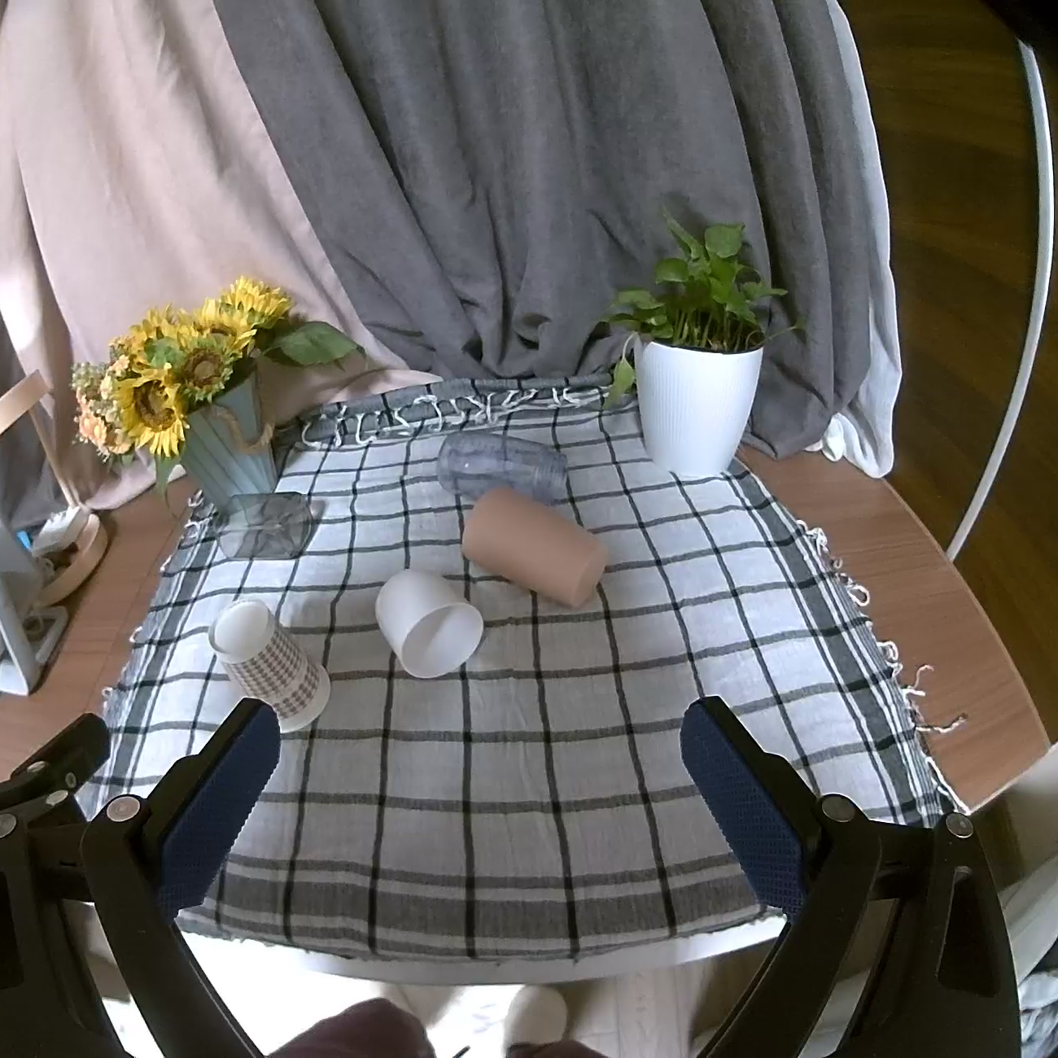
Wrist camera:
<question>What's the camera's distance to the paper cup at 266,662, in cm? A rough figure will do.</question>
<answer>31</answer>
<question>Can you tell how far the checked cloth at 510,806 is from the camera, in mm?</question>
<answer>293</answer>
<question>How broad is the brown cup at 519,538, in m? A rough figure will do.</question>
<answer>0.07</answer>
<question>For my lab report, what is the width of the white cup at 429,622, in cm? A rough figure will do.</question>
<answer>6</answer>
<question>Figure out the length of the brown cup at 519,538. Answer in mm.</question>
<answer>115</answer>
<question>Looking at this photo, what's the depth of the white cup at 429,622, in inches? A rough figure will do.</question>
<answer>14</answer>
